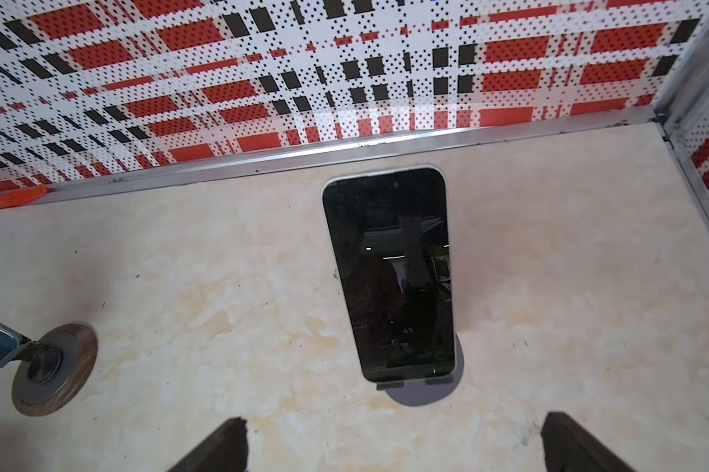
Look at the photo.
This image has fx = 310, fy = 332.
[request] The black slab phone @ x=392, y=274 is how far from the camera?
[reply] 0.194 m
